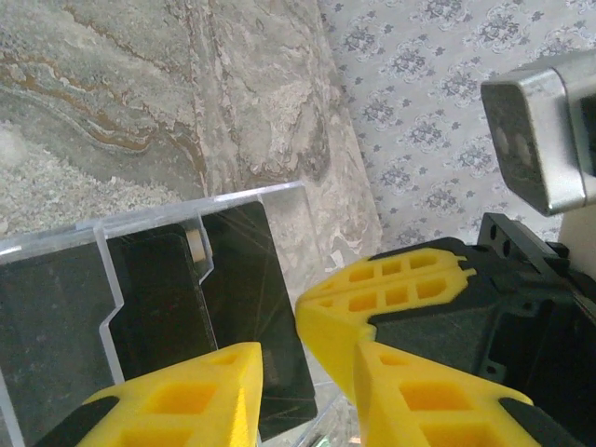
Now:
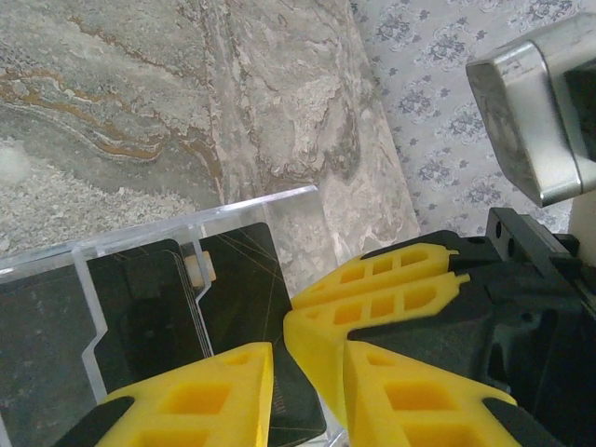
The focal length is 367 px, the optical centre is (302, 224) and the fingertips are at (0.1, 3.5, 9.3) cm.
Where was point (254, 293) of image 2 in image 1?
[249, 281]
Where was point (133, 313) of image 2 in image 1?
[142, 292]
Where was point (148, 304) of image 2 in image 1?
[156, 283]
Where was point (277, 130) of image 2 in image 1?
[255, 130]
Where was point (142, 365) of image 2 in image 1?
[149, 342]
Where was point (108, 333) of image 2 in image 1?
[124, 307]
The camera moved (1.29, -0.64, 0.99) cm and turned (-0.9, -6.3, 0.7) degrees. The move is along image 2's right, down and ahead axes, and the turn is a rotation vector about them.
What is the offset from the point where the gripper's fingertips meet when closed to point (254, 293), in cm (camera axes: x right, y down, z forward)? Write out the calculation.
Same point in image 1: (249, 281)
Lens distortion: small
With the camera's turn undone = (249, 281) rotated by (0.9, 6.3, -0.7) degrees = (290, 275)
Shift in x = 290 − 254 = 36 px
Pixels from centre = 290 − 302 = -12 px
Depth = (focal length × move right − pixels from centre × move ahead) / shift = (367 × 1.29 − (-12) × 0.99) / 36 = (473.43 − (-11.88)) / 36 = 485.31 / 36 = 13.5 cm
Right of the camera = (x − centre x) × depth / focal length = (254 − 302) × 13.5 / 367 = -1.8 cm
Down from the camera = (y − centre y) × depth / focal length = (293 − 224) × 13.5 / 367 = 2.5 cm
From the fingertips = (right, down, depth) − fingertips = (-1.8, 2.5, 13.5) − (0.1, 3.5, 9.3) = (-1.9, -1.0, 4.2) cm
If I closed now, would that point be between the fingertips? no
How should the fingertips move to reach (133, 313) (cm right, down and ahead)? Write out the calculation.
Same point in image 1: (142, 292)
Lens distortion: small
With the camera's turn undone = (142, 292) rotated by (0.9, 6.3, -0.7) degrees = (189, 285)
Shift in x = 189 − 133 = 56 px
Pixels from centre = 189 − 302 = -113 px
Depth = (focal length × move right − pixels from centre × move ahead) / shift = (367 × 1.29 − (-113) × 0.99) / 56 = (473.43 − (-111.87)) / 56 = 585.3 / 56 = 10.5 cm
Right of the camera = (x − centre x) × depth / focal length = (133 − 302) × 10.5 / 367 = -4.8 cm
Down from the camera = (y − centre y) × depth / focal length = (313 − 224) × 10.5 / 367 = 2.5 cm
From the fingertips = (right, down, depth) − fingertips = (-4.8, 2.5, 10.5) − (0.1, 3.5, 9.3) = (-4.9, -1.0, 1.2) cm
If I closed now, would that point be between the fingertips? maybe
